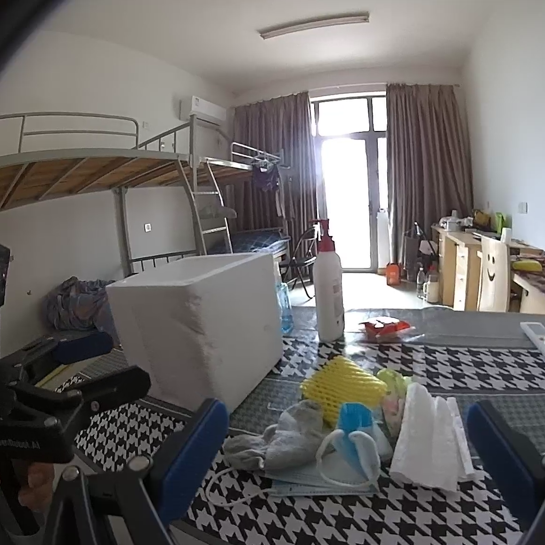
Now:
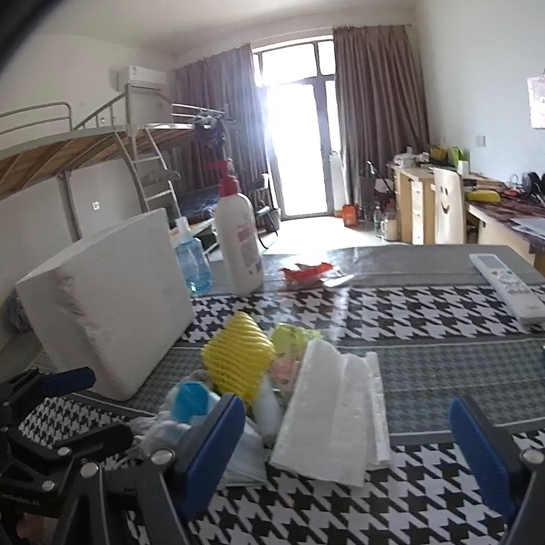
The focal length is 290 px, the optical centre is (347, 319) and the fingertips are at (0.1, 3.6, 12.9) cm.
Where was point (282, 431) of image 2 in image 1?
[398, 450]
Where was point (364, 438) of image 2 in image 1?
[455, 458]
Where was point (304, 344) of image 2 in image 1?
[403, 386]
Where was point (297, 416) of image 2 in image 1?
[409, 439]
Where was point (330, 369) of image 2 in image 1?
[427, 407]
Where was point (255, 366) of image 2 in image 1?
[368, 400]
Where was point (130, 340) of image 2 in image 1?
[236, 365]
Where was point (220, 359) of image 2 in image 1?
[325, 393]
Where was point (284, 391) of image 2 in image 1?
[392, 422]
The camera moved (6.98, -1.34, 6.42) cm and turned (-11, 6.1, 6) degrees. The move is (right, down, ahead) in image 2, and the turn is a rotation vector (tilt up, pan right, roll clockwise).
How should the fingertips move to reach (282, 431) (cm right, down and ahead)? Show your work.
Match in image 1: (398, 450)
Lens distortion: too large to triangulate
Depth by eye ≈ 17.9 cm
Right of the camera ≈ -4.3 cm
Down from the camera ≈ 7.5 cm
Offset = (right, down, depth) − fingertips = (-4.3, 7.5, 17.9) − (0.1, 3.6, 12.9) = (-4.4, 3.9, 5.0) cm
Between the fingers? no
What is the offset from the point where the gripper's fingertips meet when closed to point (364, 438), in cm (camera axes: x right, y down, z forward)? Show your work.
Match in image 1: (455, 458)
Lens distortion: too large to triangulate
Depth by eye ≈ 19.0 cm
Right of the camera ≈ 1.2 cm
Down from the camera ≈ 8.3 cm
Offset = (right, down, depth) − fingertips = (1.2, 8.3, 19.0) − (0.1, 3.6, 12.9) = (1.1, 4.7, 6.1) cm
Between the fingers? no
